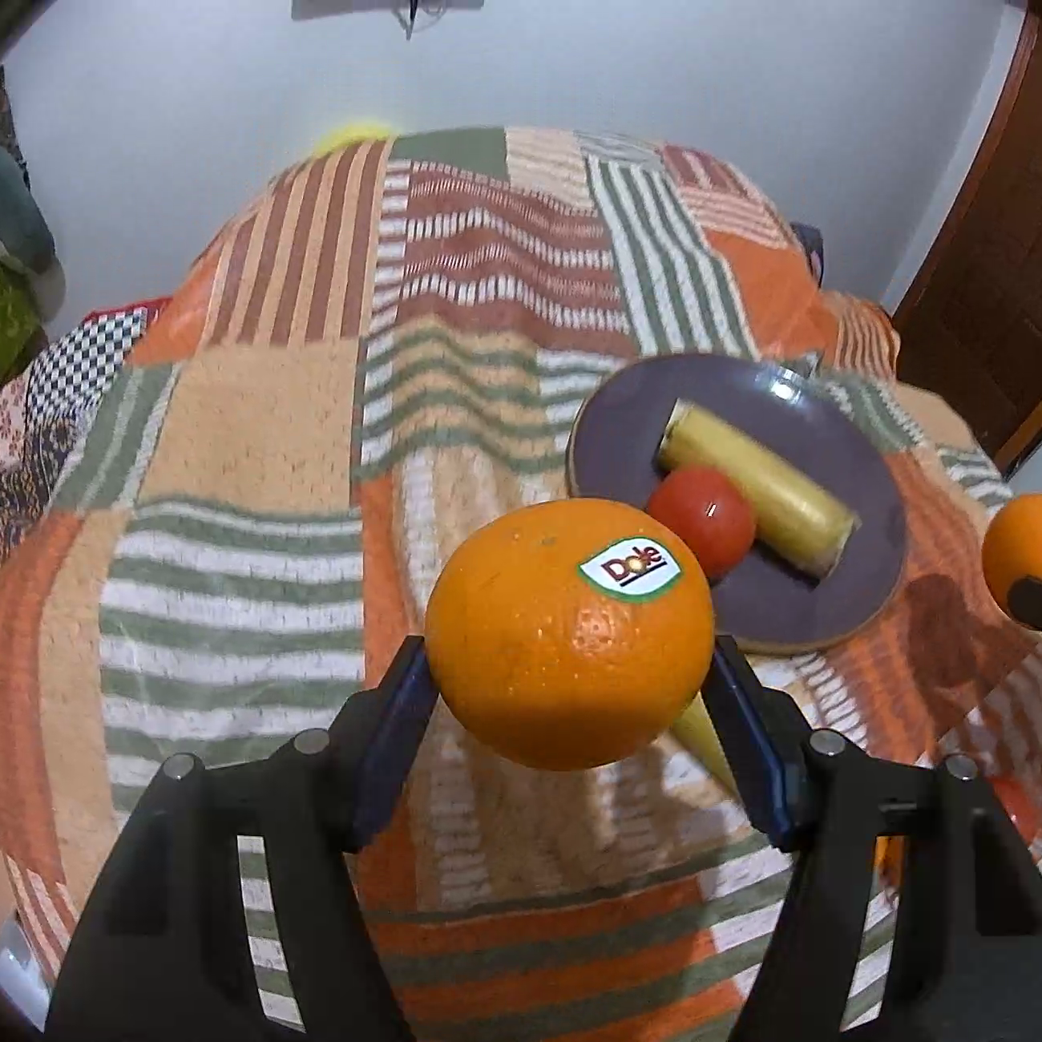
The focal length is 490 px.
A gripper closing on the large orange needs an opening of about 5.9 centimeters.
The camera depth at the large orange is 8.4 centimeters.
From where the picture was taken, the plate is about 24.5 centimeters away.
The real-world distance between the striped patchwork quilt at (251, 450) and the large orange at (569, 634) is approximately 21.4 centimeters.
